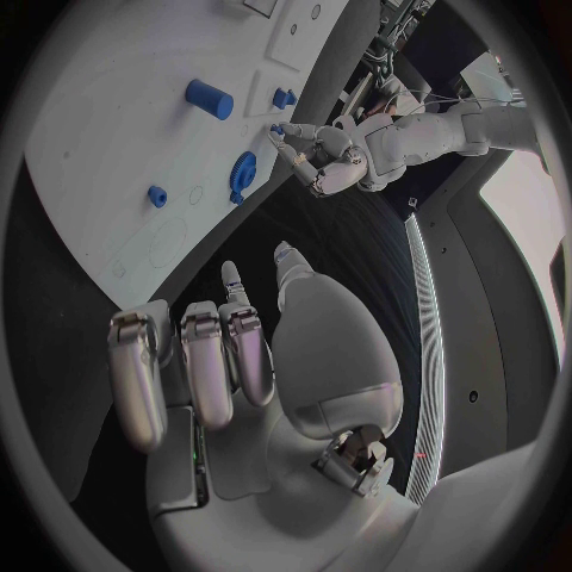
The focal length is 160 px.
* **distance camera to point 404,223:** 97.5 inches.
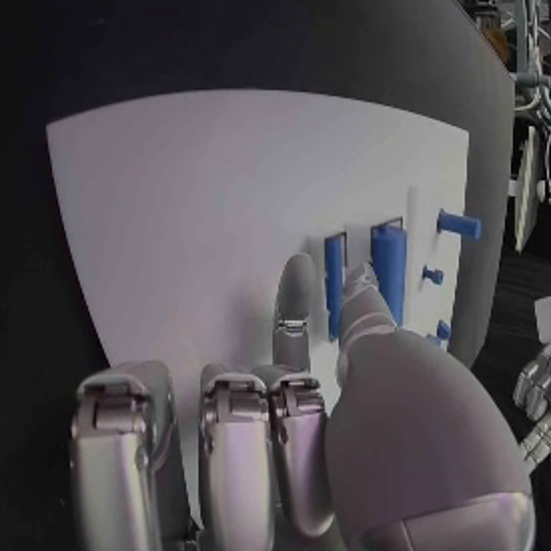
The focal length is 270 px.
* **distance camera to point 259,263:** 5.5 inches.
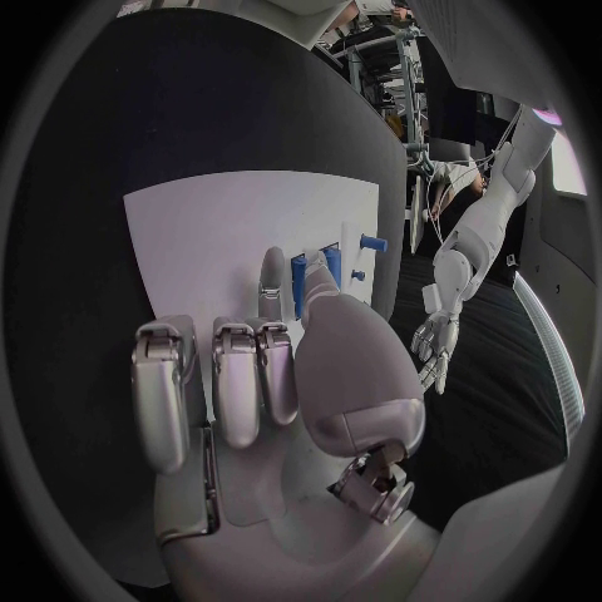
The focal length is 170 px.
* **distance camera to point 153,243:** 3.1 inches.
